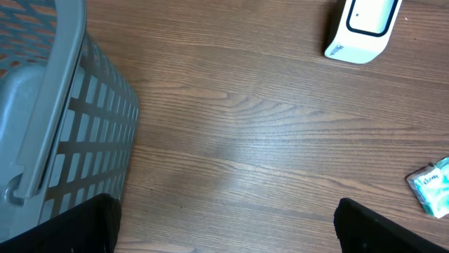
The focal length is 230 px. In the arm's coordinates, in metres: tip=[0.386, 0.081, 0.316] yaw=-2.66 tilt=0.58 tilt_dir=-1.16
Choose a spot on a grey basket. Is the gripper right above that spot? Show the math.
Grey basket: at (61, 56)
Spot straight below the gripper: (216, 166)
Offset right in the image ≈ -0.098 m
Offset up in the image ≈ 0.080 m
Image right, in the arm's axes = (cos(yaw), sin(yaw)) = (cos(-2.66), sin(-2.66)) = (-0.886, -0.463)
Image up, in the arm's axes = (-sin(yaw), cos(yaw)) = (0.463, -0.886)
Move = offset right × image right + offset up × image up = -0.098 × (-0.886, -0.463) + 0.080 × (0.463, -0.886) = (0.124, -0.026) m
Goal = tip + move = (0.386, 0.081) + (0.124, -0.026) = (0.510, 0.055) m
Distance to move = √(0.124² + (-0.026)²) = 0.127 m
Lined up (within 0.02 m)? 0.127 ≥ 0.02, so no
